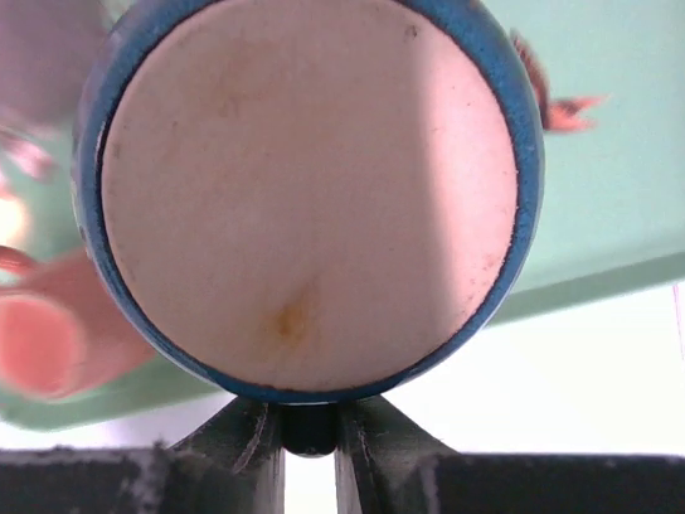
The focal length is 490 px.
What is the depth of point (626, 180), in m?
0.253
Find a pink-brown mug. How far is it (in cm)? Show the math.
Location: (54, 339)
Edge pixels: (50, 262), (72, 394)
Size in pixels = sqrt((72 - 50)^2 + (394 - 262)^2) = 134 px
Physical size: about 5.6 cm
Distance from the camera = focal length * physical size / size in pixels = 490 * 5.6 / 134 = 20.5 cm
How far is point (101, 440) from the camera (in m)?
0.297
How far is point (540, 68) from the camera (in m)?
0.244
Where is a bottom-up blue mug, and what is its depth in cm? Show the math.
Location: (310, 175)
Edge pixels: (77, 201), (539, 201)
Size in pixels = 539 - 77 = 462 px
Physical size: about 7.9 cm
Distance from the camera = focal length * physical size / size in pixels = 490 * 7.9 / 462 = 8.4 cm
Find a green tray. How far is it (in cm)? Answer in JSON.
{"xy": [626, 217], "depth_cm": 25.7}
